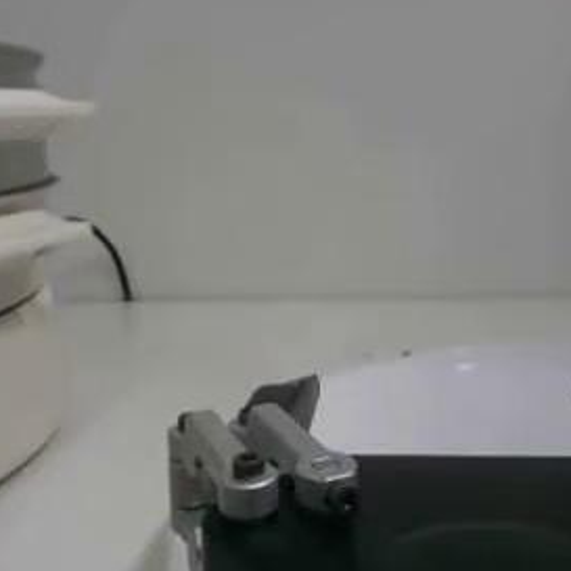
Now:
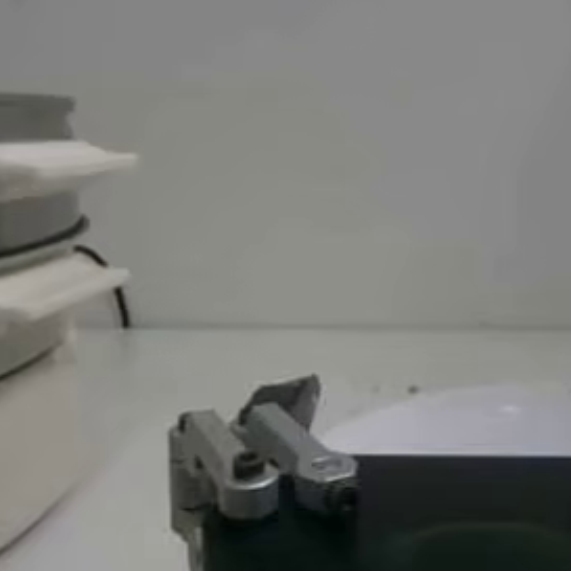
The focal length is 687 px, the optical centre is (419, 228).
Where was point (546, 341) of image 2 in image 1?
[553, 308]
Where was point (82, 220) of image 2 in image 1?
[52, 176]
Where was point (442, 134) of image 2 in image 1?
[440, 96]
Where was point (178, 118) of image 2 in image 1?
[173, 87]
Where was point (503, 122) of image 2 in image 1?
[502, 81]
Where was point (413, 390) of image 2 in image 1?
[408, 353]
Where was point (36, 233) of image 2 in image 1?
out of view
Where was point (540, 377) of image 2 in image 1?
[541, 342]
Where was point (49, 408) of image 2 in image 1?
[14, 365]
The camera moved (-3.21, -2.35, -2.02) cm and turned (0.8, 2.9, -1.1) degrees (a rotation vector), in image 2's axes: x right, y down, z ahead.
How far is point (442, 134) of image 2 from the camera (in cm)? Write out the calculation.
Same point in image 1: (440, 96)
Lens distortion: small
With the camera's turn undone = (440, 96) rotated by (-0.8, -2.9, 1.1) degrees = (408, 106)
Shift in x = 408 - 442 = -34 px
Pixels from centre = 408 - 419 = -11 px
Depth = (focal length * move right - pixels from centre * move ahead) / shift = (687 * (-3.21) - (-11) * (-2.02)) / (-34) = (-2205.27 - 22.22) / (-34) = -2227.49 / (-34) = 65.5 cm
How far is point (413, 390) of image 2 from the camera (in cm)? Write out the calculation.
Same point in image 1: (408, 353)
Lens distortion: small
With the camera's turn undone = (408, 353) rotated by (-0.8, -2.9, 1.1) degrees = (371, 363)
Shift in x = 371 - 413 = -42 px
Pixels from centre = 371 - 419 = -48 px
Depth = (focal length * move right - pixels from centre * move ahead) / shift = (687 * (-3.21) - (-48) * (-2.02)) / (-42) = (-2205.27 - 96.96) / (-42) = -2302.23 / (-42) = 54.8 cm
